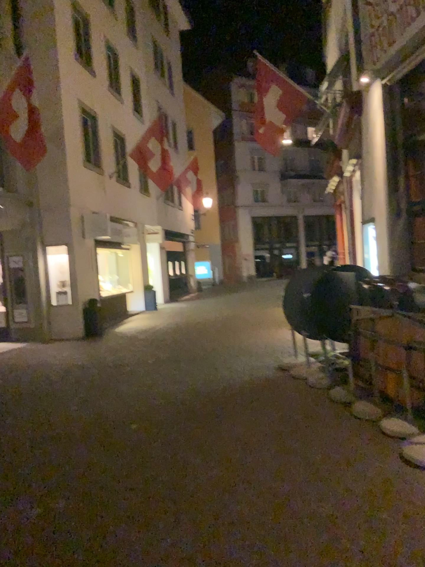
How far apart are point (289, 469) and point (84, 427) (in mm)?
2246

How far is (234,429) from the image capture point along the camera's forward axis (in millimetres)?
3996

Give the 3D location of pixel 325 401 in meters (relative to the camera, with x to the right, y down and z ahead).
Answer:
(1.06, 1.14, 4.38)

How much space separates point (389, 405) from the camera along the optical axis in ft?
12.7

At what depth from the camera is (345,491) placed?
110 inches

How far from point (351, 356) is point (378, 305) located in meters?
0.62

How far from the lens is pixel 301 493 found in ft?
9.35

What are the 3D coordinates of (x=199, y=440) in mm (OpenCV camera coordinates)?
(-101, 1333, 3852)

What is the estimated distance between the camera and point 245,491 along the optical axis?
296cm

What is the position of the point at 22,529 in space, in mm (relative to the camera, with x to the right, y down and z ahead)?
(-1164, 1548, 2900)

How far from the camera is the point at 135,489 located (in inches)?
125

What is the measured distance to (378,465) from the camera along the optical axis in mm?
3074

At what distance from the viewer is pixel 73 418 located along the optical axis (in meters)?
4.87

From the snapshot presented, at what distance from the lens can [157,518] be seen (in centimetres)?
281
